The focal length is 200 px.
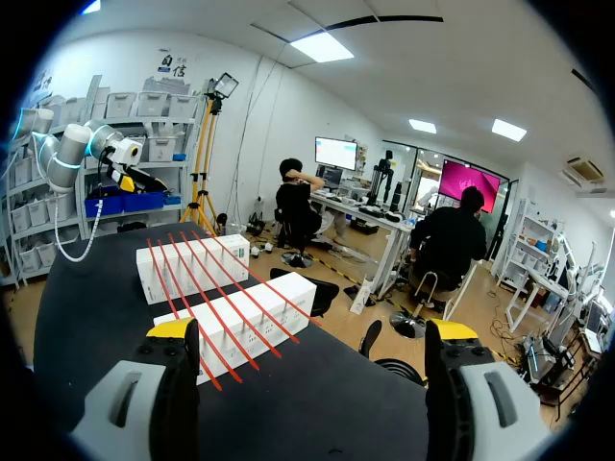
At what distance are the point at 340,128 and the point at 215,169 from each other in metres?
2.793

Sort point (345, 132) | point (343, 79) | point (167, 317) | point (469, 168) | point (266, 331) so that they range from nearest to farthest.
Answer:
point (167, 317) < point (266, 331) < point (469, 168) < point (343, 79) < point (345, 132)

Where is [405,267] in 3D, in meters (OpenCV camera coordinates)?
(1.325, 0.459, 2.638)

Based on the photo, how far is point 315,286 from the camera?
1.186ft

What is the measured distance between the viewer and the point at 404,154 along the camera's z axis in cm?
508.8

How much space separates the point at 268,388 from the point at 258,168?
2.952 m

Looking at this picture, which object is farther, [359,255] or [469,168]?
[359,255]

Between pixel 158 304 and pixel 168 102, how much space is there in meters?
2.011

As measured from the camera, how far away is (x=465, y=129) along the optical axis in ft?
8.757

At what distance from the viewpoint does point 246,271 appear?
50.9 centimetres

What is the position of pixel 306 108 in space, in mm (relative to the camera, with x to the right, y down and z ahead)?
(-113, -2185, 2992)

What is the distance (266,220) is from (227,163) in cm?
121.5

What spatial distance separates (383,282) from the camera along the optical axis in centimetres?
190.9

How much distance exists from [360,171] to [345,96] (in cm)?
211.9

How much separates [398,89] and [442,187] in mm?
1988

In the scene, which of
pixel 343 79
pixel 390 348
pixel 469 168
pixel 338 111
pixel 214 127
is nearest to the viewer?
pixel 390 348

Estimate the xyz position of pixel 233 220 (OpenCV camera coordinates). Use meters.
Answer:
(-1.177, -0.218, 2.833)

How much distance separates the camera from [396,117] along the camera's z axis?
3.764 m

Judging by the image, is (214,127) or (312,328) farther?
(214,127)

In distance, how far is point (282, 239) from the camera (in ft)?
7.232

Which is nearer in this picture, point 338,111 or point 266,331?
point 266,331

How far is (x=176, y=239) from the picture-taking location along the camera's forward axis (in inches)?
24.13

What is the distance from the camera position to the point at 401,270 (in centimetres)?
251.7
